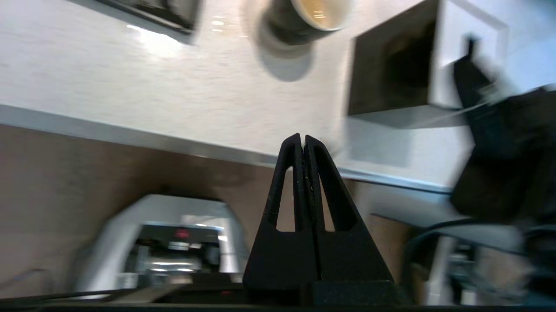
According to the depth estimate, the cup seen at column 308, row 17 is 31.3 centimeters from the camera.
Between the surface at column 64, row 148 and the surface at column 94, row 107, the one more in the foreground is the surface at column 94, row 107.
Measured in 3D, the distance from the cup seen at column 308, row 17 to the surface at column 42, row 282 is 128.4 centimeters.
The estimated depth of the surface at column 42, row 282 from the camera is 102.2 centimeters.
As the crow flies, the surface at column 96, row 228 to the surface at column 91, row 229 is 1.7 centimeters.
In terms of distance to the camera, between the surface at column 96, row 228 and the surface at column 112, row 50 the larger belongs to the surface at column 96, row 228.
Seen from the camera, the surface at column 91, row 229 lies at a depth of 107.0 centimeters.
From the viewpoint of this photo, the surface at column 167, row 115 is 34.5 centimeters away.
